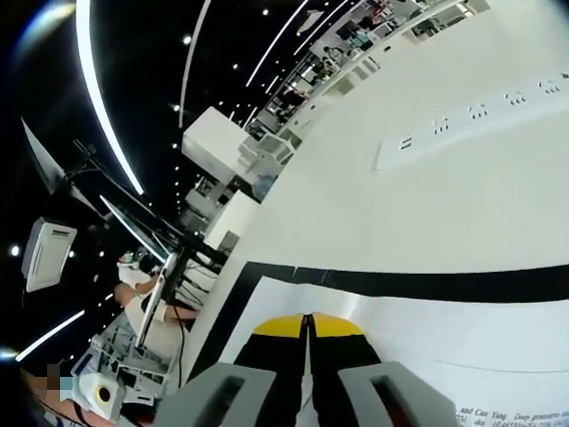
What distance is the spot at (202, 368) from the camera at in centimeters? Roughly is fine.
23cm
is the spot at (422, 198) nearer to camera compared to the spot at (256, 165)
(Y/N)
Y
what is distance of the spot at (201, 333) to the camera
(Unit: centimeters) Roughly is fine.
33cm
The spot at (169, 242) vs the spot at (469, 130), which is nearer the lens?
the spot at (469, 130)
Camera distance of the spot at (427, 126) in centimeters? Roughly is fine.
15cm
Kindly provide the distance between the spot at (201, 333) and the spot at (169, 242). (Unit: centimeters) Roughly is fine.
26cm
